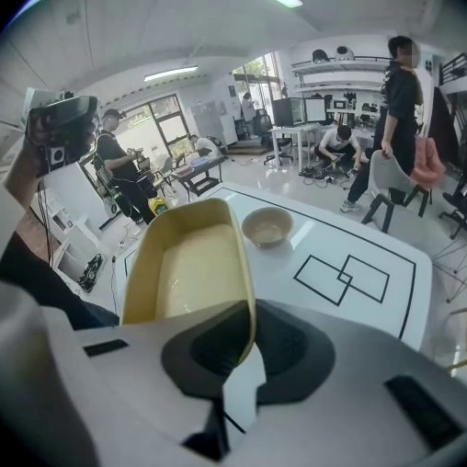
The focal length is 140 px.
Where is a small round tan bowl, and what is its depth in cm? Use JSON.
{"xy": [267, 227], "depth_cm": 35.9}
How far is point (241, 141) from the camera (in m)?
4.682
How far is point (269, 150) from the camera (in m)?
3.580
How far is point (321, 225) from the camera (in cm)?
33.1
